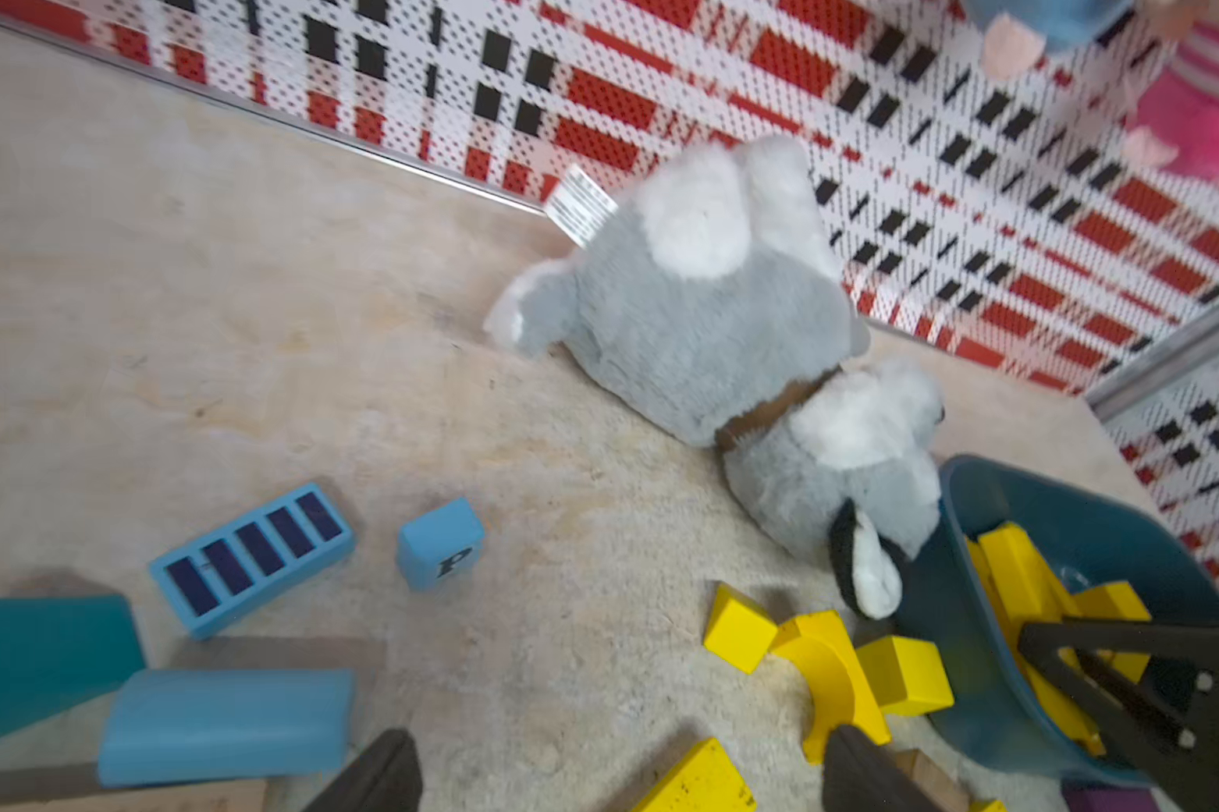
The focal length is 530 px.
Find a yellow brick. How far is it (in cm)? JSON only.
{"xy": [742, 632], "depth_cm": 25.7}
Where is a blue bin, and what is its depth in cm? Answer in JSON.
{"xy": [1096, 537], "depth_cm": 38.2}
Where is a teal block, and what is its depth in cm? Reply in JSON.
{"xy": [8, 661], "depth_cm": 14.6}
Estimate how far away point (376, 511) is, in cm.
23.2
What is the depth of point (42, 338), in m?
0.217
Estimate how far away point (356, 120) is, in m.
0.391
